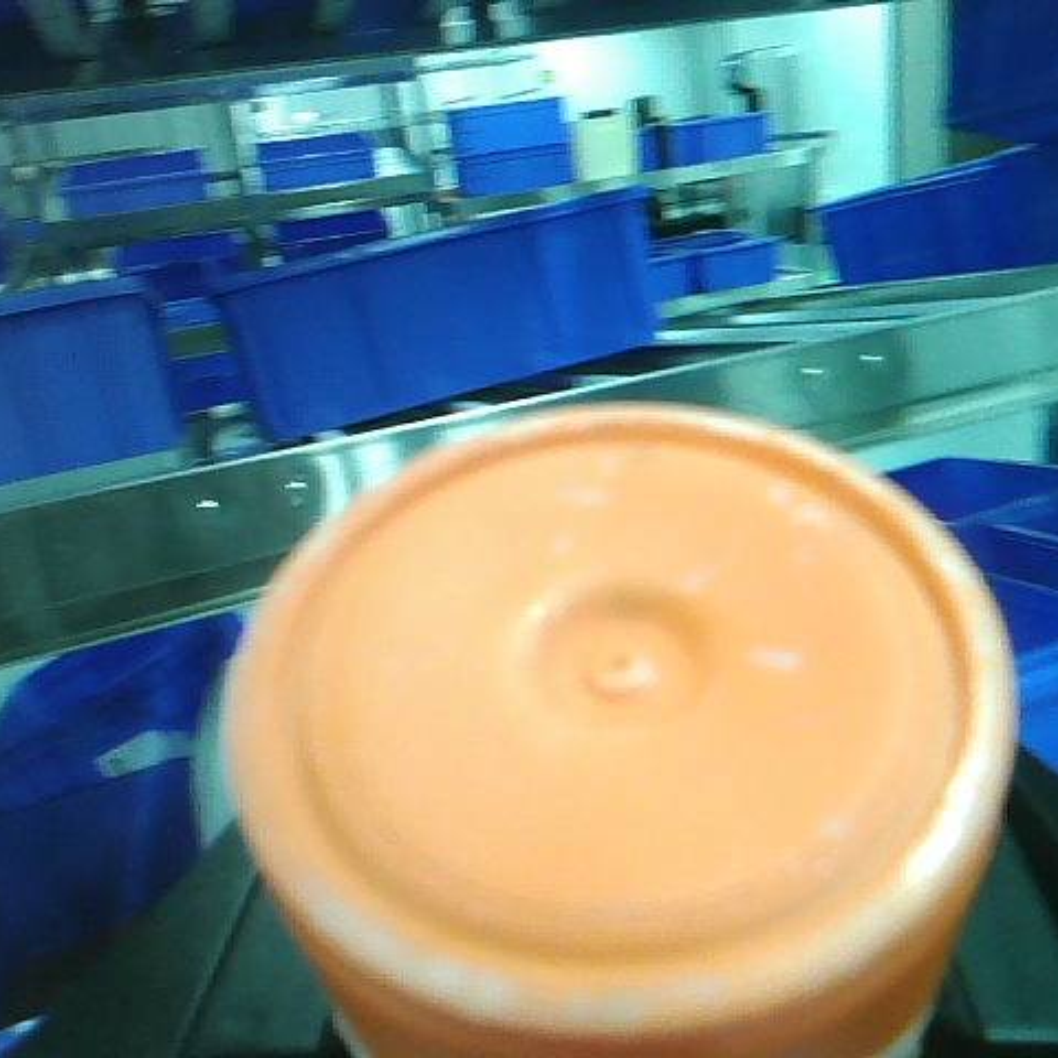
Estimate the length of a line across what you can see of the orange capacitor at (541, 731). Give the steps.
True span ≈ 5.7 cm
Opposite edges: (223, 731), (1012, 731)
Span in the image = 1012 - 223 = 789 px
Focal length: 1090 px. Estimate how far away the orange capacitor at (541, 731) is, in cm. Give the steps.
Distance = focal length × true span / span in the image = 1090 × 5.7 / 789 = 7.9 cm
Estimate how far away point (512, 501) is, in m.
0.088
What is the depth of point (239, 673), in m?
0.081
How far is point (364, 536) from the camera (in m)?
0.086
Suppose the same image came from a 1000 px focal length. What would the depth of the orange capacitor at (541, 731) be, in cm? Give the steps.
Distance = focal length × true span / span in the image = 1000 × 5.7 / 789 = 7.2 cm
